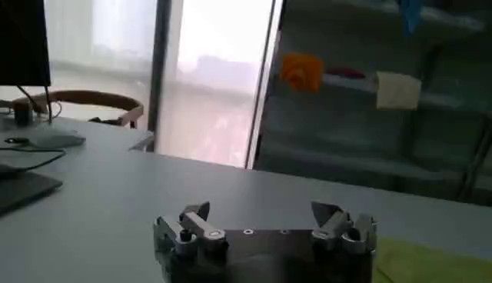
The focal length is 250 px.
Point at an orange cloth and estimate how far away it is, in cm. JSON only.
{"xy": [301, 73], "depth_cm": 110.4}
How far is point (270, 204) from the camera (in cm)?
47.6
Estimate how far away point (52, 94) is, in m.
1.508
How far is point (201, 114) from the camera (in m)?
1.769
